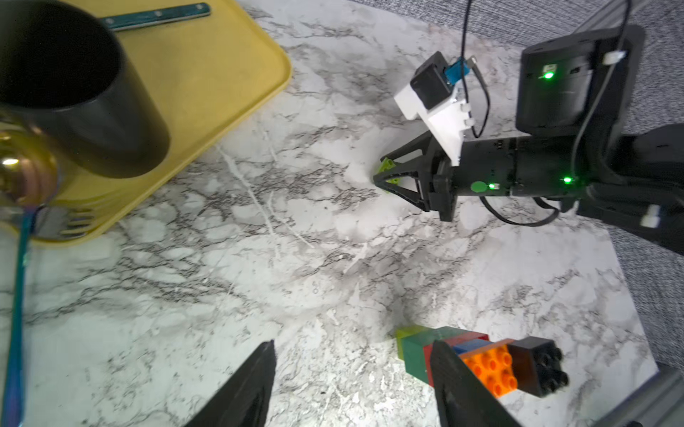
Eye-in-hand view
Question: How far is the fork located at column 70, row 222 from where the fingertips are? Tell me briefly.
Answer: 25.9 cm from the fingertips.

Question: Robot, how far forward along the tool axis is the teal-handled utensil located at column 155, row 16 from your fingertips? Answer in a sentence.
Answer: The teal-handled utensil located at column 155, row 16 is 25.8 cm ahead.

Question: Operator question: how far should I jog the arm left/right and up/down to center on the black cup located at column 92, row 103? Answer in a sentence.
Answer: The move is 16.3 cm left and 8.0 cm up.

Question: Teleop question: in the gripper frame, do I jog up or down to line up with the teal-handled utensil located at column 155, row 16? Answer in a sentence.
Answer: To aim directly at the teal-handled utensil located at column 155, row 16, the end effector must shift, in its own frame, up.

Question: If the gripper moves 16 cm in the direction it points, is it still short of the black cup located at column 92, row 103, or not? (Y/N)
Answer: N.

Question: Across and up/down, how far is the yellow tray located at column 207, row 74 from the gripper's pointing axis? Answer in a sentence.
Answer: In the gripper frame, pointing the fingers straight at the yellow tray located at column 207, row 74 calls for a shift of 15.8 cm left and 10.1 cm up.

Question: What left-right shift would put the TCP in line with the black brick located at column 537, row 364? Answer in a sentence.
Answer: It's 13.7 cm right.

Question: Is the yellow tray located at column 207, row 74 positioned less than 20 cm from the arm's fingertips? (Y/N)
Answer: N.

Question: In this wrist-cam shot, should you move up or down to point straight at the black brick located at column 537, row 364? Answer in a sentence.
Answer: Go down to aim at the black brick located at column 537, row 364.

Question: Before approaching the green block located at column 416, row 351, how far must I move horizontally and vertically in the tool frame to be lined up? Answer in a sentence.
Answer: In gripper coordinates, pointing the fingers straight at the green block located at column 416, row 351 calls for a shift of 6.3 cm right and 12.0 cm down.

